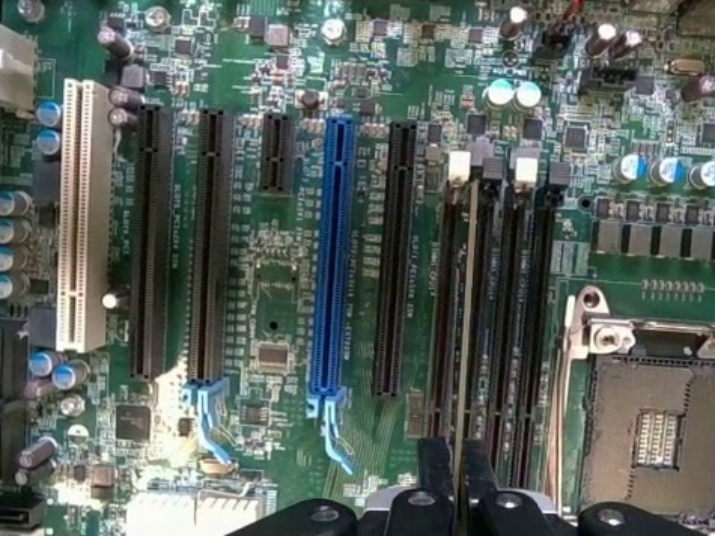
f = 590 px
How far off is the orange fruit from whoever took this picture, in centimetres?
not in frame
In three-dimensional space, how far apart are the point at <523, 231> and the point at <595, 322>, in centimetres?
roughly 3.9 cm
